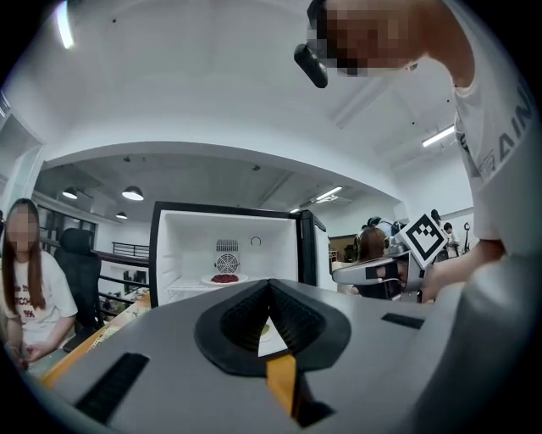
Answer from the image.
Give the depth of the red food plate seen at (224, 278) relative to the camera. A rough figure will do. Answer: 38cm
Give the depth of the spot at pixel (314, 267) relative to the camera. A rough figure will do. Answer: 34cm
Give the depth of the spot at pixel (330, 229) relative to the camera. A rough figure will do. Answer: 537cm
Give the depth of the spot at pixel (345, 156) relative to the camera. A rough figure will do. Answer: 206cm
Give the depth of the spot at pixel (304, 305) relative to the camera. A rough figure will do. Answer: 7cm
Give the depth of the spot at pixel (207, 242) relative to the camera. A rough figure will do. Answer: 46cm
